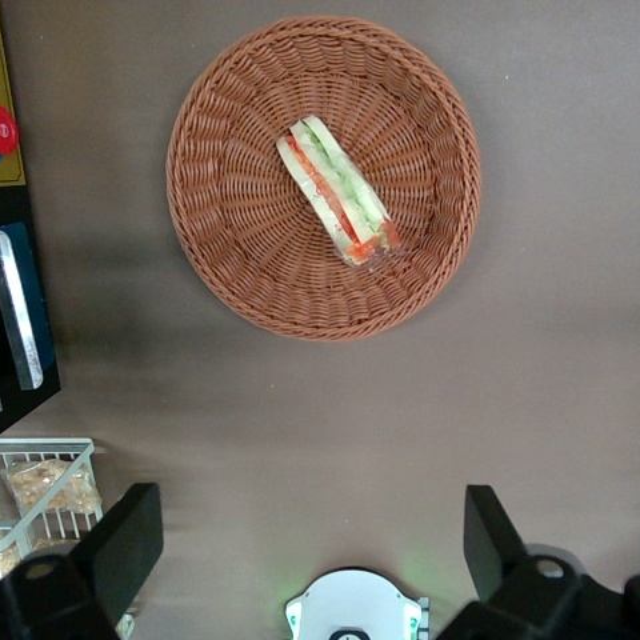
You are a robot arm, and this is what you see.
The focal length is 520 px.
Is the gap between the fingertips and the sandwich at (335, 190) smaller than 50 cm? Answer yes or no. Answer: yes
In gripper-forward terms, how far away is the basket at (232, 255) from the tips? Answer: 15.3 in.
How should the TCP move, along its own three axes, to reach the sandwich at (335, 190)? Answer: It's 0.1 in to the left, 4.8 in up and 11.8 in forward in the gripper's frame.
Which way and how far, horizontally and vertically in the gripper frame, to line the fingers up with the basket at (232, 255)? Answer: The alignment correction needed for the basket at (232, 255) in the gripper's frame is 4.5 in to the left and 2.5 in up.
